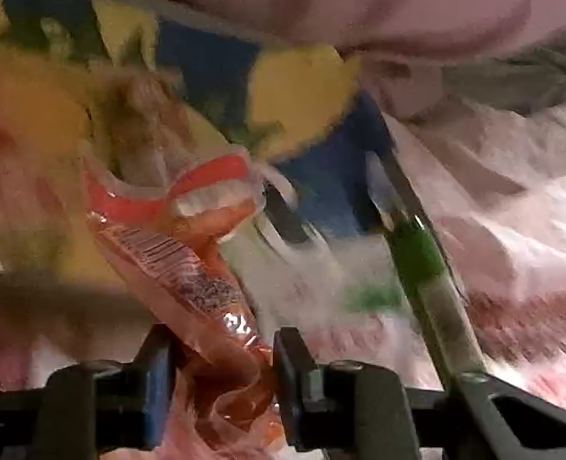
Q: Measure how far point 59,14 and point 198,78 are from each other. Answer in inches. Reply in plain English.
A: Best guess: 4.7in.
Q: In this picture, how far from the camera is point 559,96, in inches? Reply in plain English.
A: 30.3in, roughly.
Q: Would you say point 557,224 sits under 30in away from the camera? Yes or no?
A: yes
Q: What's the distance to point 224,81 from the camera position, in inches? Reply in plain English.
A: Point 224,81 sits about 17.9in away.
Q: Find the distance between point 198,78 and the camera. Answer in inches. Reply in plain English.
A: 17.3in.
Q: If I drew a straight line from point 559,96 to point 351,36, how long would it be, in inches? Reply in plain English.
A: 15.4in or so.
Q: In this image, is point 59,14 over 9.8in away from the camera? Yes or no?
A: yes
